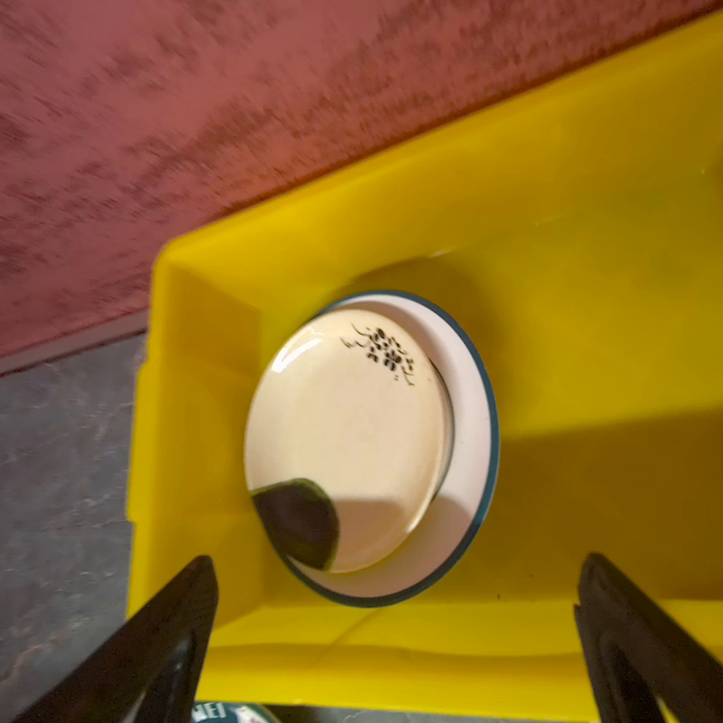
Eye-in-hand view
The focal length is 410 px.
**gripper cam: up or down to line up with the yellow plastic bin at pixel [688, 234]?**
Up

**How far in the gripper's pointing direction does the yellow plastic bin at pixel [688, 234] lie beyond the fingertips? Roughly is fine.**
Approx. 187 millimeters

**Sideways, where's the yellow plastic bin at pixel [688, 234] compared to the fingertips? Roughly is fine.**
Right 178 millimeters

